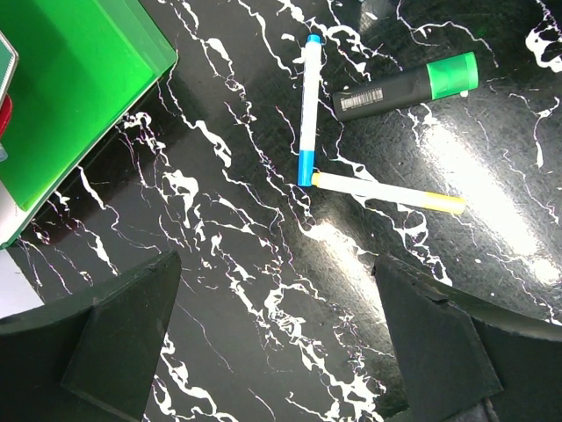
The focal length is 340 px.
Test item: indicate whether the blue-capped marker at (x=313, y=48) is located left or right of the gripper. Reply in plain English.
That's right.
Test item: indicate whether the green cap is located left or right of the gripper. Reply in plain English.
That's right.
If the gripper moves 11 cm in the direction it points, is it still short of the green cap, or not? Return a boolean.
True
How far away along the pointing direction is the blue-capped marker from the gripper fingertips (centimeters)? Reply in plain English.
About 20.0 cm.
